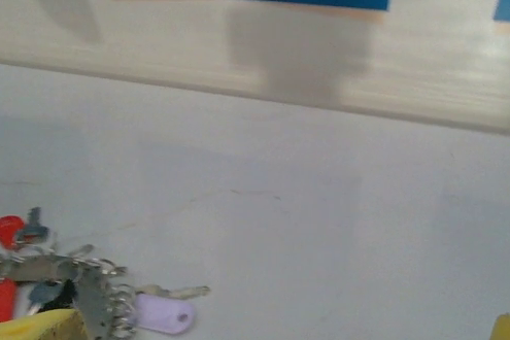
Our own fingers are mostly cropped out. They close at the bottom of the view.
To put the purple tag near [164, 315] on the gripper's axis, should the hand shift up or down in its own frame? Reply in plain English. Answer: The gripper should go down.
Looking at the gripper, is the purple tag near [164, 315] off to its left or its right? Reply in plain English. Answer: The answer is left.
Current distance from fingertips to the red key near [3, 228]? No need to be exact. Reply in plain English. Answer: roughly 323 millimetres
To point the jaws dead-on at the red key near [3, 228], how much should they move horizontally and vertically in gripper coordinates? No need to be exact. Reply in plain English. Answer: Go 229 millimetres left and 103 millimetres down.
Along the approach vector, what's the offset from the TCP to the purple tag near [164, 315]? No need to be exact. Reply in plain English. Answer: 129 millimetres from the fingertips.
